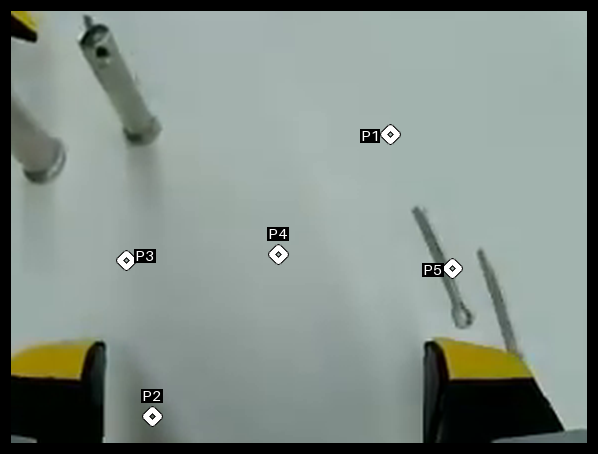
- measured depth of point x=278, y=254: 16.6cm.
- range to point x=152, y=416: 14.1cm.
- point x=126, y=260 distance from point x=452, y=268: 13.2cm.
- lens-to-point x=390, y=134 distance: 18.7cm.
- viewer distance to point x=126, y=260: 16.5cm.
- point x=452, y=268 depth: 16.2cm.
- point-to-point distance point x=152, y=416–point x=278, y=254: 8.0cm.
